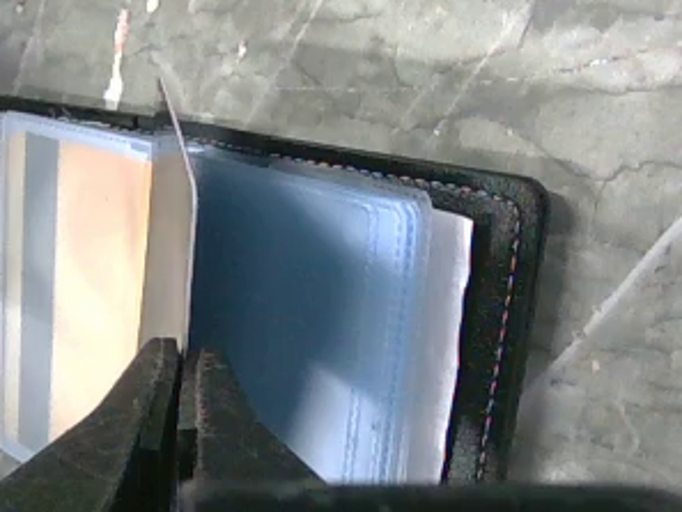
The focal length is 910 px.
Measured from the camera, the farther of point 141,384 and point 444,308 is point 444,308.
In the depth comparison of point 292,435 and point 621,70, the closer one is point 621,70.
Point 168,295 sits 0.19 m from the camera.
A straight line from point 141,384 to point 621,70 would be 0.08 m long.
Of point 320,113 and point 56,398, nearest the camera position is point 320,113.
